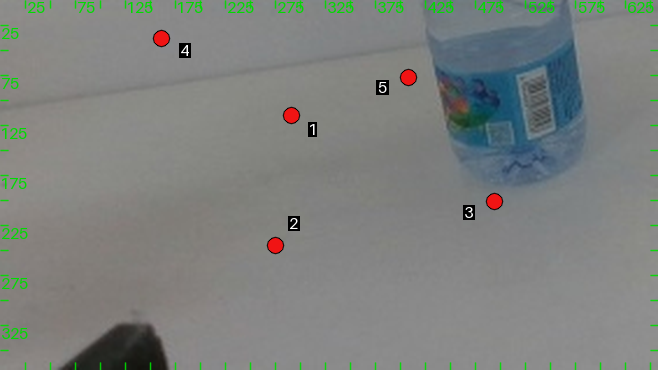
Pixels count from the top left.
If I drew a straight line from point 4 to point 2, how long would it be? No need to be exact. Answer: 0.23 m.
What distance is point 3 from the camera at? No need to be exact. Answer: 0.48 m.
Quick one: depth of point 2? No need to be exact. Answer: 0.49 m.
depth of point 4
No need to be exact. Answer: 0.67 m.
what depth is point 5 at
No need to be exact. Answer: 0.61 m.
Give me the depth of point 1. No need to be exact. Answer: 0.61 m.
